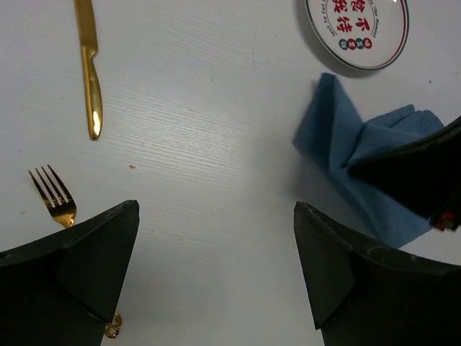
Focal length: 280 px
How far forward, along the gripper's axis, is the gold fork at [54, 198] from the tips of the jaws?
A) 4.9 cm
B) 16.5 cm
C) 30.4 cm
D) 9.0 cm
D
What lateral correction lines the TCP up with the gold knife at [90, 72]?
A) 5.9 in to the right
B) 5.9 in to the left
B
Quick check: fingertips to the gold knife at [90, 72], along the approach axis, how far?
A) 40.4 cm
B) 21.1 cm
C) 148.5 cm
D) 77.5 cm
B
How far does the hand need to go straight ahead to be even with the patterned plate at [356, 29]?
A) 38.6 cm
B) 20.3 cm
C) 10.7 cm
A
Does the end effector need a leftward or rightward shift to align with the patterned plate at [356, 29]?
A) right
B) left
A
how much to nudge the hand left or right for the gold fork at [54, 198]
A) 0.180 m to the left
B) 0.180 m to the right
A
